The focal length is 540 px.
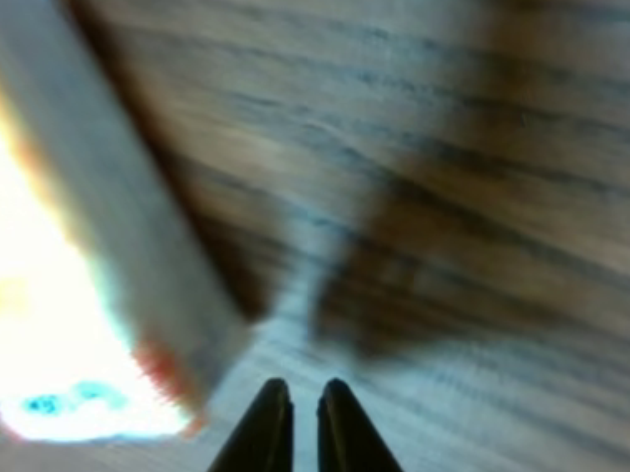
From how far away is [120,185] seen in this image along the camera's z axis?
0.086 meters

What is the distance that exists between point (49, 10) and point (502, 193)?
7.6 cm

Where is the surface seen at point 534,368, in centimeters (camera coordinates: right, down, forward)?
(3.8, 2.3, 9.5)

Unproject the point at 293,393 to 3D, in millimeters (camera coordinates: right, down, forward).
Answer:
(-5, 33, 115)

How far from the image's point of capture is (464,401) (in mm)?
103

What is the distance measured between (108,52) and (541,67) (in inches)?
2.73

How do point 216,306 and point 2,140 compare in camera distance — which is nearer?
point 2,140

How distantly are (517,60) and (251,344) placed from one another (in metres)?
0.072

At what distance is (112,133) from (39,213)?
21mm

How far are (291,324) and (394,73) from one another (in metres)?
0.052

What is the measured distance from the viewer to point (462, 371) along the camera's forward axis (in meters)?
0.100

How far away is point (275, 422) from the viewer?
0.077 meters

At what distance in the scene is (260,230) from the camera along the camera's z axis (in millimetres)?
99

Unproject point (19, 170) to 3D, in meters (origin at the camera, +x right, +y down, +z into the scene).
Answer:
(-0.040, -0.009, 0.071)

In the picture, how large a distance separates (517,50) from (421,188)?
2.5 cm

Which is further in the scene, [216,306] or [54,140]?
[216,306]

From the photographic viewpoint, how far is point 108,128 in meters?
0.087

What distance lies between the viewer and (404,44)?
0.252ft

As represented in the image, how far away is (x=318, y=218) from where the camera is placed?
0.094 m

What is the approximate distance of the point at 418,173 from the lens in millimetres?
86
